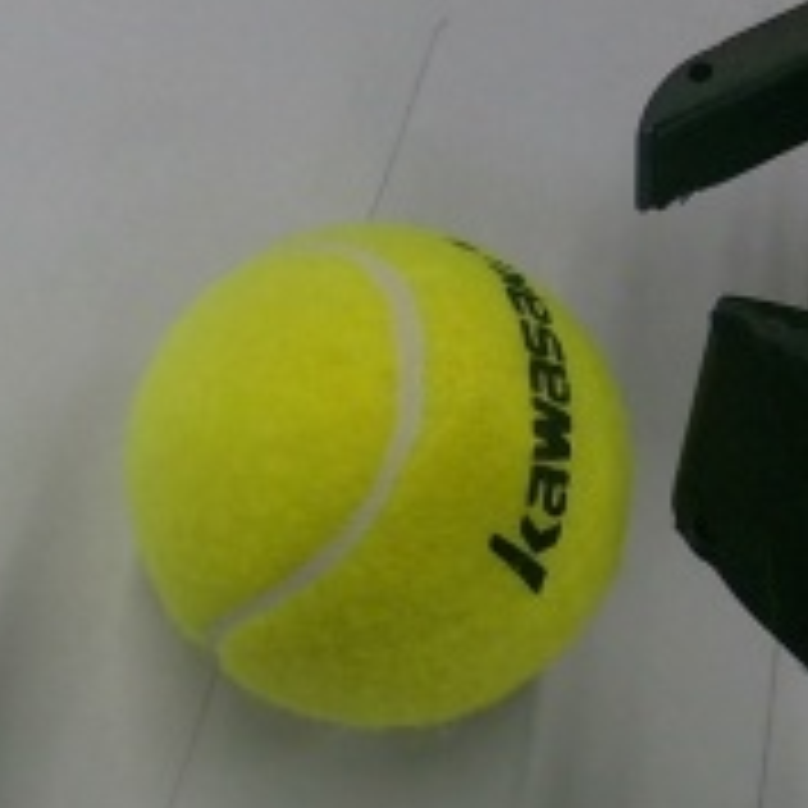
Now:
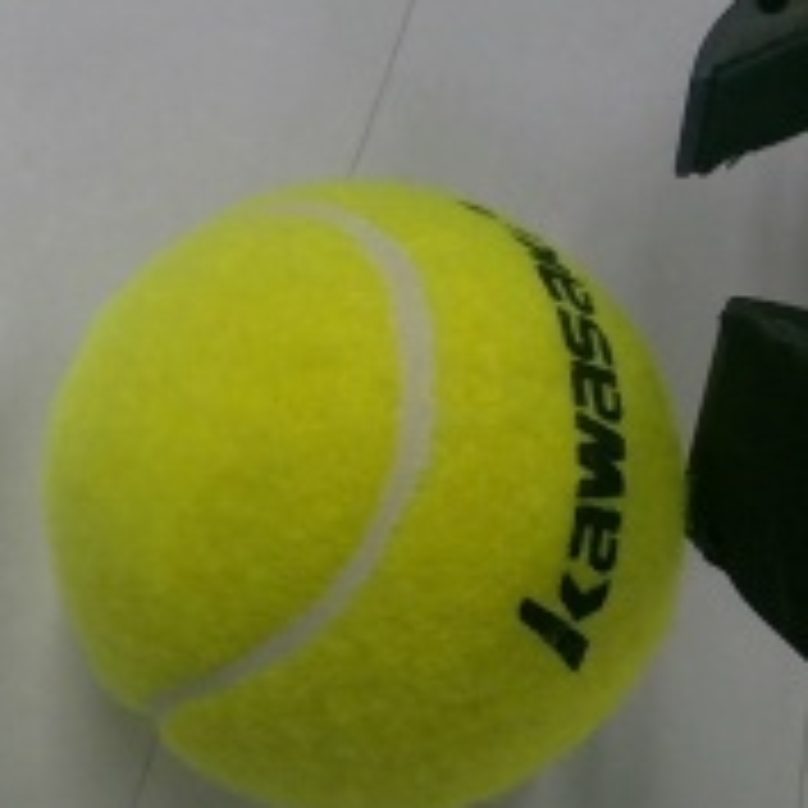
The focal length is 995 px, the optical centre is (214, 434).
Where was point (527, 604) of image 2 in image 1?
[495, 538]
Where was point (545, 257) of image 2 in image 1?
[514, 281]
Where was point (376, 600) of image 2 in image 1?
[382, 533]
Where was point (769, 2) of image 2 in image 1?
[697, 73]
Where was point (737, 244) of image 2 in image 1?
[710, 272]
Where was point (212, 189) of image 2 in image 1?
[253, 231]
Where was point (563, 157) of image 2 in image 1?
[555, 199]
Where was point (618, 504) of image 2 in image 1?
[566, 465]
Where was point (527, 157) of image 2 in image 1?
[523, 200]
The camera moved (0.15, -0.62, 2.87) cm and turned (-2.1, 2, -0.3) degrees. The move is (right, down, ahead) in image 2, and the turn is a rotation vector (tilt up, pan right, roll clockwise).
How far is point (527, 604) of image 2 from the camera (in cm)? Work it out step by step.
In image 1: (495, 538)
Lens distortion: small
Corrected for the turn = (495, 538) rotated by (2.1, -2, 0.3) degrees = (457, 502)
Disparity in y = 502 − 604 = -102 px
Pixels from centre = 502 − 434 = 68 px
Depth = (focal length × move down − pixels from centre × move ahead) / disparity = (995 × (-0.62) − 68 × 2.87) / (-102) = (-616.9 − 195.16) / (-102) = -812.06 / (-102) = 8.0 cm
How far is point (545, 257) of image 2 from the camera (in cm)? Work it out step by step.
In image 1: (514, 281)
Lens distortion: small
Corrected for the turn = (514, 281) rotated by (2.1, -2, 0.3) degrees = (479, 247)
Disparity in x = 479 − 545 = -66 px
Pixels from centre = 479 − 214 = 265 px
Depth = (focal length × move right − pixels from centre × move ahead) / disparity = (995 × 0.15 − 265 × 2.87) / (-66) = (149.25 − 760.55) / (-66) = -611.3 / (-66) = 9.3 cm
